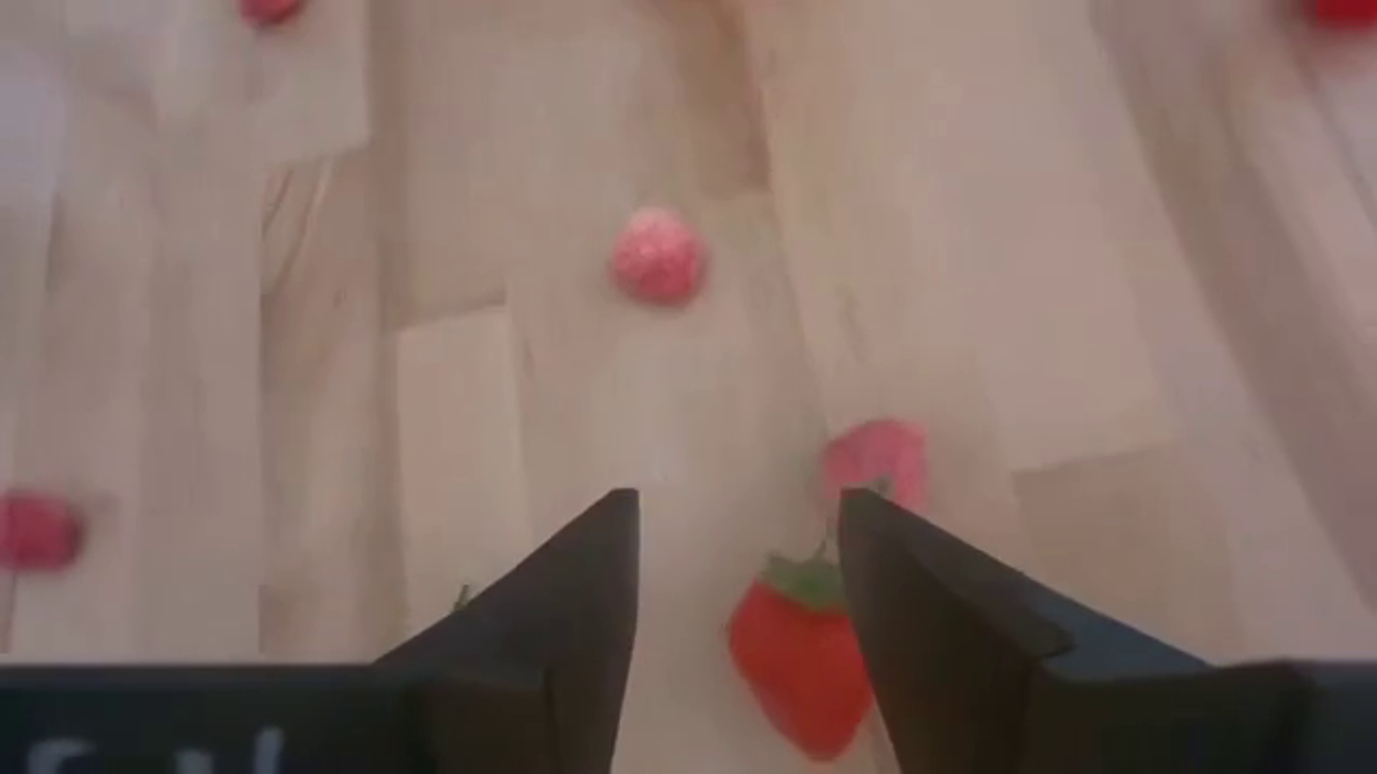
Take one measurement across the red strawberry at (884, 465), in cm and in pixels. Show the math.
Physical span ≈ 2.7 cm
Edge pixels: (822, 465), (926, 465)
Span in the image = 926 − 822 = 104 px
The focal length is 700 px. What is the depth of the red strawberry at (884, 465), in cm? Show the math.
Depth = focal length × physical span ÷ span in the image = 700 × 2.7 ÷ 104 = 18.2 cm
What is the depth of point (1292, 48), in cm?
20.9
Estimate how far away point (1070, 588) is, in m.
0.182
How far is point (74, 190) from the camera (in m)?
0.279
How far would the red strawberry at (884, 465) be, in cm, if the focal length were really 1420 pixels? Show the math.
Depth = focal length × physical span ÷ span in the image = 1420 × 2.7 ÷ 104 = 36.9 cm
